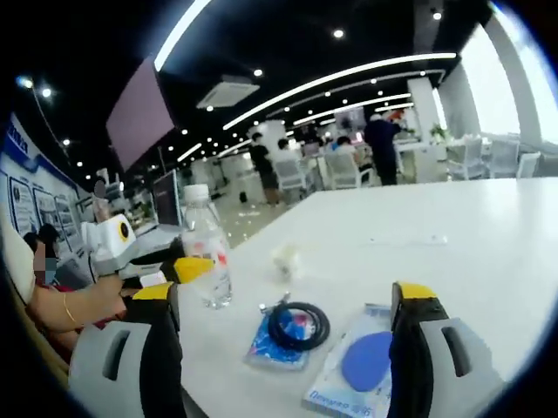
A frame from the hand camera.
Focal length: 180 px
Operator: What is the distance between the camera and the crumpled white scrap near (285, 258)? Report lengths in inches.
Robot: Looking through the camera, the crumpled white scrap near (285, 258) is about 16.5 in away.
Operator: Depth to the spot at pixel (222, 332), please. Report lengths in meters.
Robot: The estimated depth of the spot at pixel (222, 332) from the camera is 0.314 m.
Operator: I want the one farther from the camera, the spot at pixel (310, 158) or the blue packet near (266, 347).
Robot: Checking the spot at pixel (310, 158) against the blue packet near (266, 347), the farther from the camera turns out to be the spot at pixel (310, 158).
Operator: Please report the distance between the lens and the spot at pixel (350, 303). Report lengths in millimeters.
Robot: In camera coordinates, the spot at pixel (350, 303) has a depth of 315 mm.
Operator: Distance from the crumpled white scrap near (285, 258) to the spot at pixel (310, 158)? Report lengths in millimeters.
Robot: Straight-line distance, the spot at pixel (310, 158) to the crumpled white scrap near (285, 258): 3374 mm.
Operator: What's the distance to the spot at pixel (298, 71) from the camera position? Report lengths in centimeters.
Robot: From where the picture was taken, the spot at pixel (298, 71) is about 312.3 cm away.
